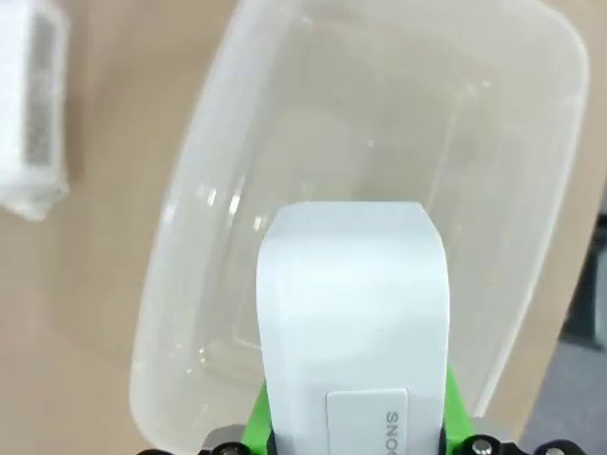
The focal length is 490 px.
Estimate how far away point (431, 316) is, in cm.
11.9
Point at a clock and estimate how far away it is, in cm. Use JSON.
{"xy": [350, 328], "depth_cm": 11.9}
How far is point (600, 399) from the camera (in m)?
1.449
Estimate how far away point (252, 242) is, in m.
0.353
